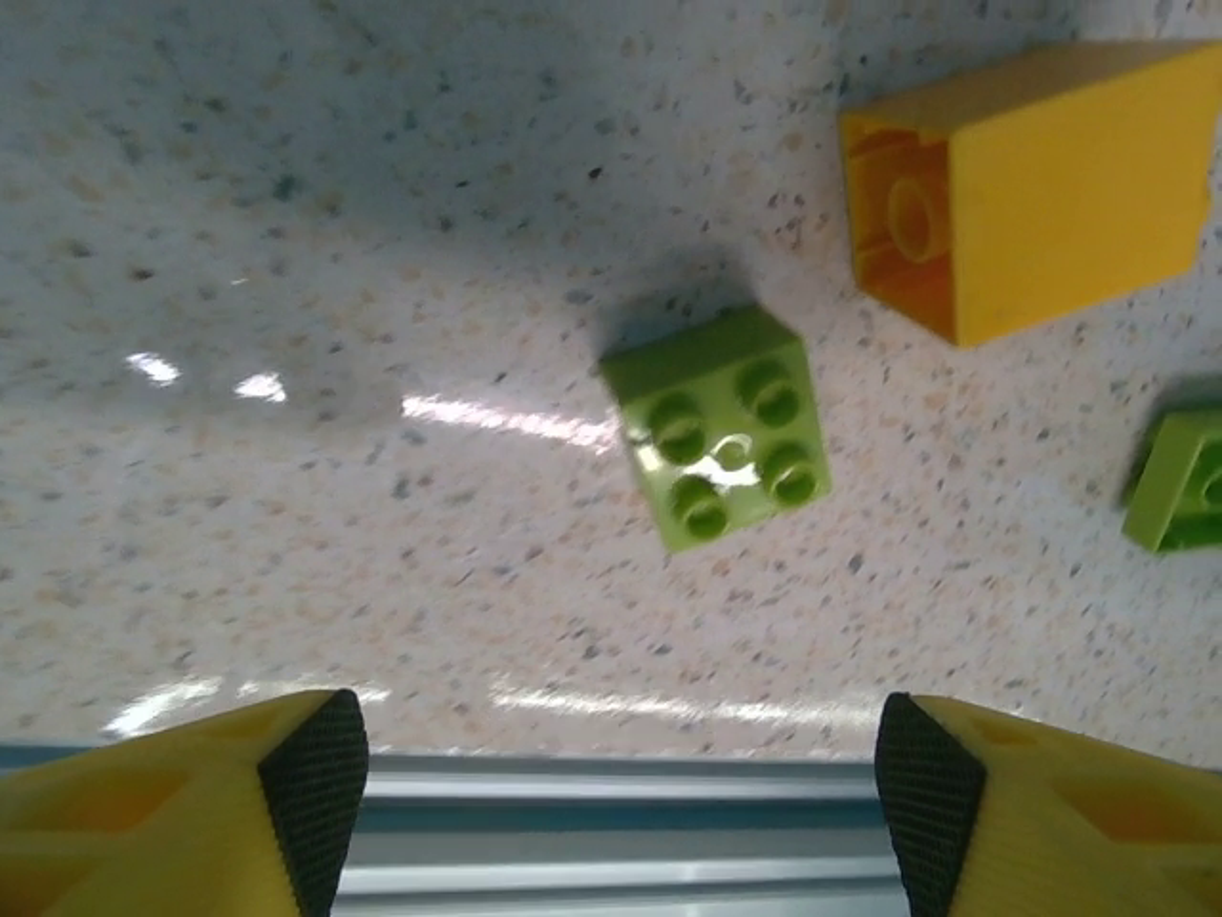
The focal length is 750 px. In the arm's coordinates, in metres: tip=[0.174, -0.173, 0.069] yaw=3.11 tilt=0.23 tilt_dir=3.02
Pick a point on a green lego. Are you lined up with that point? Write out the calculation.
Green lego: pixel (715, 400)
Where the gripper would land: (552, 495)
Offset right in the image ≈ 0.024 m
Offset up in the image ≈ 0.027 m
Image right, in the arm's axes = (cos(yaw), sin(yaw)) = (cos(3.11), sin(3.11)) = (-1.000, 0.032)
Image up, in the arm's axes = (-sin(yaw), cos(yaw)) = (-0.032, -1.000)
Move = offset right × image right + offset up × image up = 0.024 × (-1.000, 0.032) + 0.027 × (-0.032, -1.000) = (-0.025, -0.026) m
Goal = tip + move = (0.174, -0.173) + (-0.025, -0.026) = (0.149, -0.199) m
Length of the move = √((-0.025)² + (-0.026)²) = 0.036 m
Lined up (within 0.02 m)? 0.036 ≥ 0.02, so no
